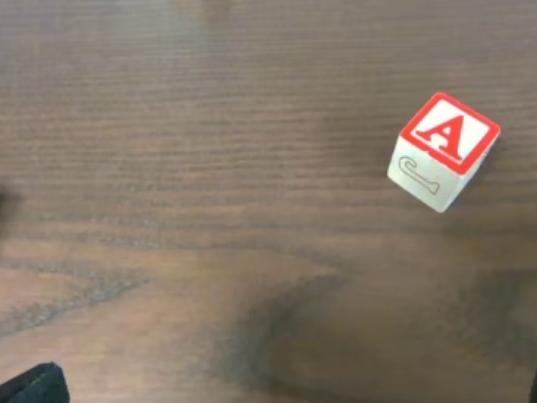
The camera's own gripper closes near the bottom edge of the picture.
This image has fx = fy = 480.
In this image, the block at (446, 150) sits on the gripper's right.
In the tool frame, the block at (446, 150)'s up/down displacement from the approach line is 0.9 in up.
